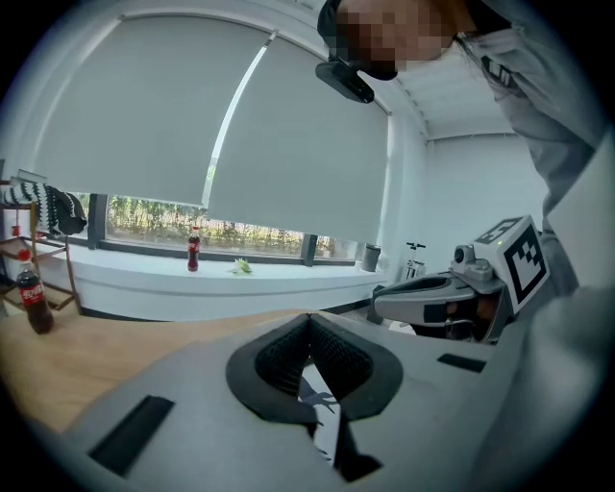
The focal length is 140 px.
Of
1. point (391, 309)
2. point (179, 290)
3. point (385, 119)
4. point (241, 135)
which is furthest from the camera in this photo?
point (385, 119)

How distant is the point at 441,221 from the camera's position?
190.9 cm

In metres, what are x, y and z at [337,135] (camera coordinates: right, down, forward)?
(0.289, -1.033, 1.171)

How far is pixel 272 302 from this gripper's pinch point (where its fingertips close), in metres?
0.883

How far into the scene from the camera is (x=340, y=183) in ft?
4.198

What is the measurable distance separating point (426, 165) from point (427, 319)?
313.4cm

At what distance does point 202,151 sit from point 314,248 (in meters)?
1.119

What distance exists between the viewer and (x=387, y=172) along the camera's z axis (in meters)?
1.669

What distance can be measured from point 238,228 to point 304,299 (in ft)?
2.383

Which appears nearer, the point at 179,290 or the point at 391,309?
the point at 391,309

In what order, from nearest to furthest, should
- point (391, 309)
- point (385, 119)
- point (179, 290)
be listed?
point (391, 309) < point (179, 290) < point (385, 119)

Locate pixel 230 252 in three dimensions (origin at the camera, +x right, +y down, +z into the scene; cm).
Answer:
(-58.6, 6.2, 103.3)

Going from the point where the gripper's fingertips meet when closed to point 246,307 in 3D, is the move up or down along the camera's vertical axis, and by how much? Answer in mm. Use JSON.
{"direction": "down", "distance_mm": 334}

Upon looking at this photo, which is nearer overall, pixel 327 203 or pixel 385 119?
pixel 327 203

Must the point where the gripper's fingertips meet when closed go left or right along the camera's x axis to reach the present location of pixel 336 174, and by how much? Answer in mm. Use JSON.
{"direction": "right", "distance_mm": 263}

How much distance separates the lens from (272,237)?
120.9 cm

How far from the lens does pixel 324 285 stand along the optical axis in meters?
1.093

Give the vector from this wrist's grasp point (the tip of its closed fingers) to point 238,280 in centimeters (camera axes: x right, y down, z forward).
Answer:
(-38.9, 14.8, 64.6)

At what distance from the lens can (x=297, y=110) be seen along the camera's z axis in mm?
937

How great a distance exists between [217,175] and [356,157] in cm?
130.0

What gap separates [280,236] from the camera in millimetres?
1243

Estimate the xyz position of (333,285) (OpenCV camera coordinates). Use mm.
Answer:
(218, 341, 1147)

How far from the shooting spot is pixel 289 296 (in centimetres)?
95.3

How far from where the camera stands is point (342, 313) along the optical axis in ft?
4.172

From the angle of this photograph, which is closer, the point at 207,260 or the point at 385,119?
the point at 207,260

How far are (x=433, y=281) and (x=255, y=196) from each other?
3.276 feet

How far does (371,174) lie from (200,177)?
1629 mm
